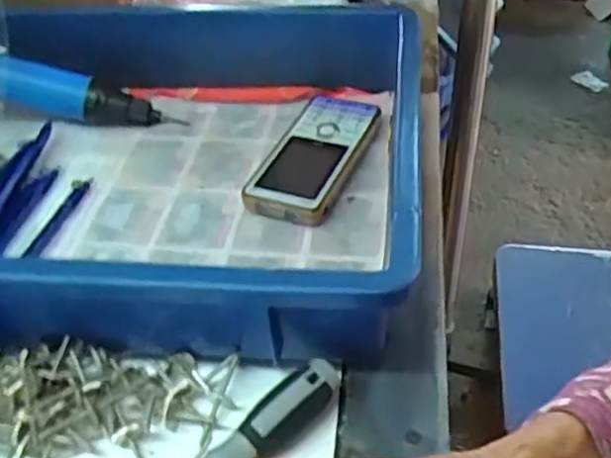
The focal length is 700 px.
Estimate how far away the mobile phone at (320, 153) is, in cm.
48.4
